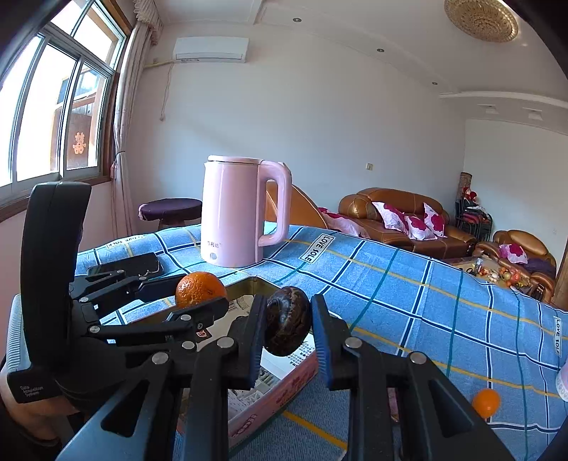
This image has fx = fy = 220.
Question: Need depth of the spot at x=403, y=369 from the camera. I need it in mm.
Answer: 63 mm, roughly.

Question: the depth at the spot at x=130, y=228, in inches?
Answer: Roughly 66.6 in from the viewpoint.

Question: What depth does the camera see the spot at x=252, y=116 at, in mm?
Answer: It's 2002 mm away.

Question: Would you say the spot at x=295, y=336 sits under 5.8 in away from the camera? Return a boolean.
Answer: True

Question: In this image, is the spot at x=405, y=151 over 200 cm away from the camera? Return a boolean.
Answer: True

